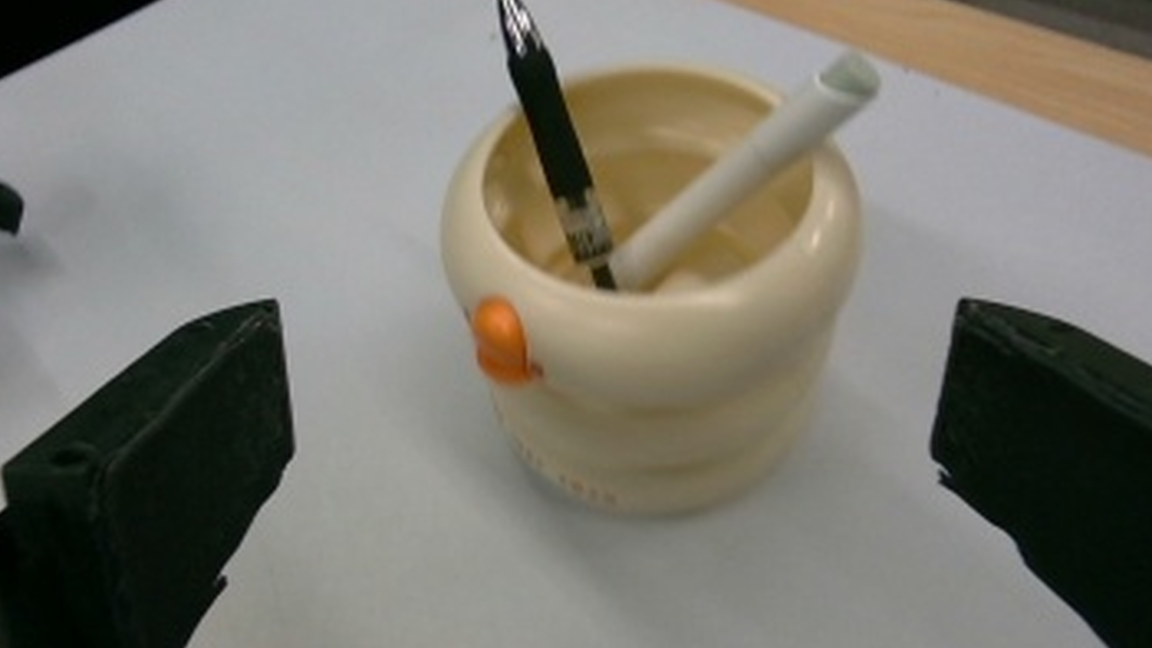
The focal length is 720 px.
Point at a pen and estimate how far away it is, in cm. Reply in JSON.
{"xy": [814, 110], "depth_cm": 15.2}
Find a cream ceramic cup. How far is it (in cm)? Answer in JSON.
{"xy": [650, 383], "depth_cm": 14.9}
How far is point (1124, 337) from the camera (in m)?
0.235
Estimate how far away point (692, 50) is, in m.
0.360
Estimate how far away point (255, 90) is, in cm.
38.7
